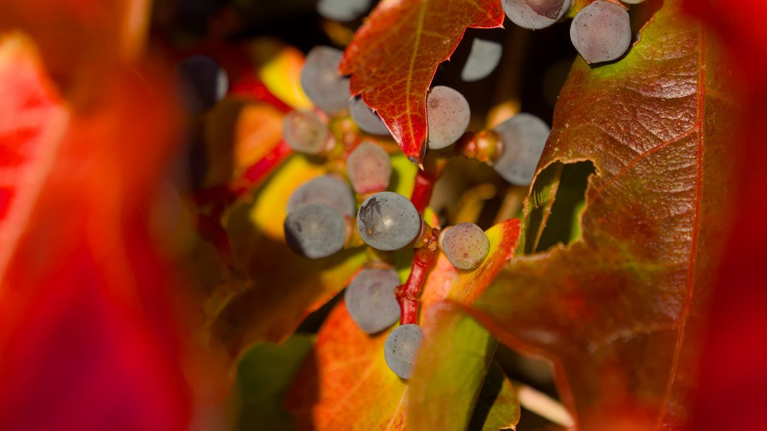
Quick sanity check: the grape @ [521, 147] more than 6 cm out from the camera?
Yes
Looking at this photo, what's the depth of the autumn leaf @ [370, 376]?
12.2 cm
Which one is farther, camera-wise: the surface at [224, 19] or the surface at [701, 81]?
The surface at [224, 19]
Distance between the grape @ [521, 147] and the autumn leaf @ [370, 376] please
3.2 cm
Work out how far the grape stem @ [416, 280] is from the camera's viewpoint.
11.3 cm
